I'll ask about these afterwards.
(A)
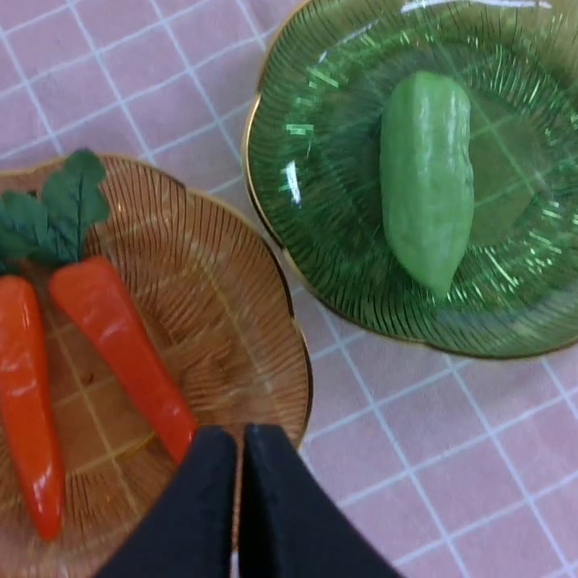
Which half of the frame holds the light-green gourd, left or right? Right
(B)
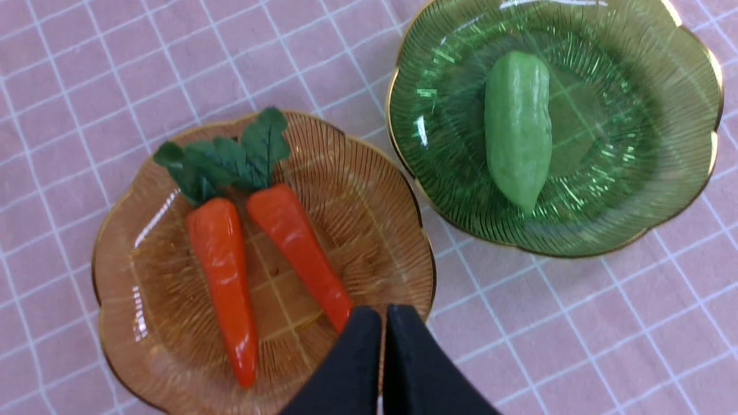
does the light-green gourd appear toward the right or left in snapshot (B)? Right
